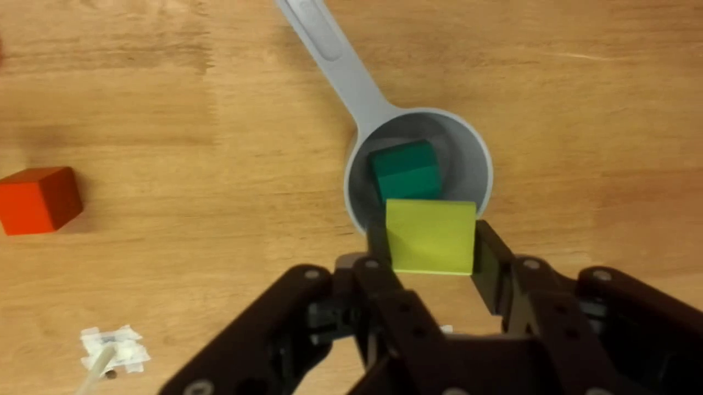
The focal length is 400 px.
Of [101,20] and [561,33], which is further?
[561,33]

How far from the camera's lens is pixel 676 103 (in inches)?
11.41

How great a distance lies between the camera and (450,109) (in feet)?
0.90

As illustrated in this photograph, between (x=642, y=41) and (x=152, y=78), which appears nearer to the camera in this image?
(x=152, y=78)

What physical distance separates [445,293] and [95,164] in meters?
0.27

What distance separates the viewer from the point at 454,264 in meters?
0.16

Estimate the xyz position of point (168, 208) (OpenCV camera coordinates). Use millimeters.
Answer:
(-127, 6, 277)

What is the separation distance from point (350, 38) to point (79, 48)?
6.33 inches

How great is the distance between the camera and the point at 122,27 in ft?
0.78

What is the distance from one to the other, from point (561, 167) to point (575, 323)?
9.27 inches

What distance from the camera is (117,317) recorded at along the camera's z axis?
0.987ft

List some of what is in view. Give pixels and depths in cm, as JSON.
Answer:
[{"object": "yellow block", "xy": [431, 233], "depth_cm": 15.5}, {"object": "green block", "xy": [409, 173], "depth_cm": 23.9}]

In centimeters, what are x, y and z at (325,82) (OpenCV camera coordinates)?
(-1.8, -7.6, 26.0)

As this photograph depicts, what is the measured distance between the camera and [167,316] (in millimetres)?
305

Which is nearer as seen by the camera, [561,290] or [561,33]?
[561,290]

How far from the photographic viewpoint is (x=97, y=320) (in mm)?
300

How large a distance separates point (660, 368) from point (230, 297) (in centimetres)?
26.7

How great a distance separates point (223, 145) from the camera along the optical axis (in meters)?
0.27
